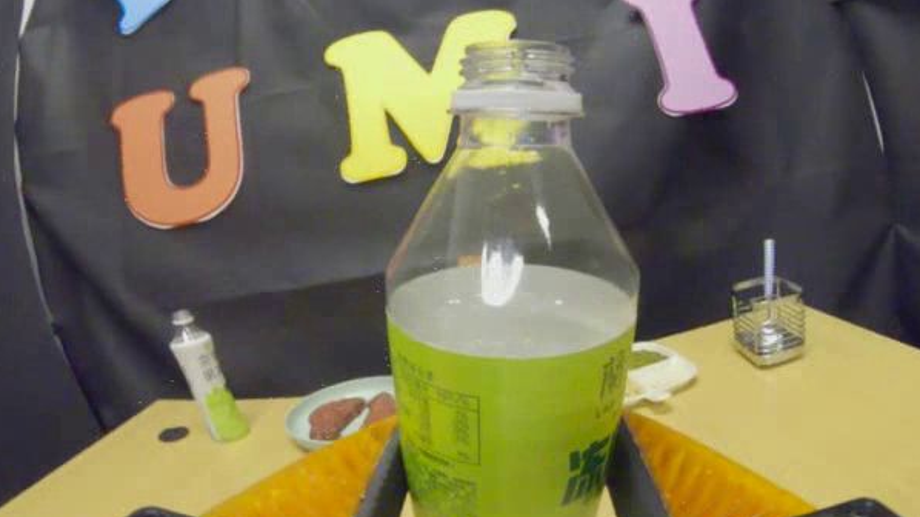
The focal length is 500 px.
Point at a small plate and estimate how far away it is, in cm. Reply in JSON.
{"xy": [368, 385], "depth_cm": 68.8}
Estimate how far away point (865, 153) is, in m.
0.801
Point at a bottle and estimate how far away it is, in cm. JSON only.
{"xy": [513, 273], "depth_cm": 10.1}
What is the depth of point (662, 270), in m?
0.791
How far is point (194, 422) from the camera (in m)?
0.612
